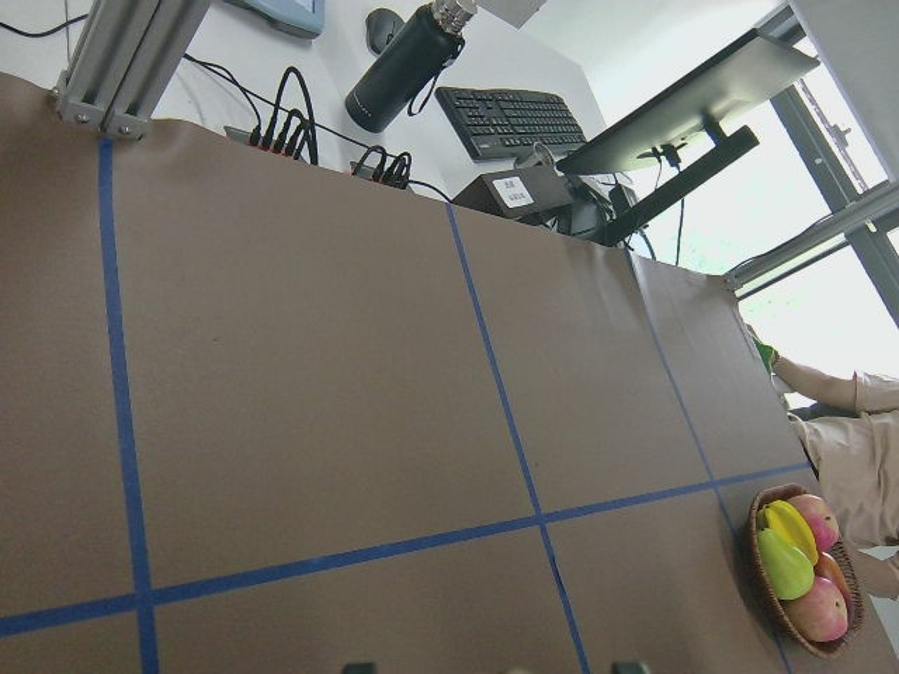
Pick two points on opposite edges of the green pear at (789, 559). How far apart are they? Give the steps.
Actual size: about 5.1 cm
Edge pixels: (766, 569), (802, 554)
Size in the image = sqrt((802 - 766)^2 + (569 - 554)^2) = 39 px
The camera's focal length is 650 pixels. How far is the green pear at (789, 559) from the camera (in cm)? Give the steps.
Depth = focal length * actual size / size in the image = 650 * 5.1 / 39 = 85.0 cm
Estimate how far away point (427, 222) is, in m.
0.776
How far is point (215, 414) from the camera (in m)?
0.495
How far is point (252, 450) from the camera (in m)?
0.502
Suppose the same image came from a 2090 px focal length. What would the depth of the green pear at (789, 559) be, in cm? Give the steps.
Depth = focal length * actual size / size in the image = 2090 * 5.1 / 39 = 273.3 cm
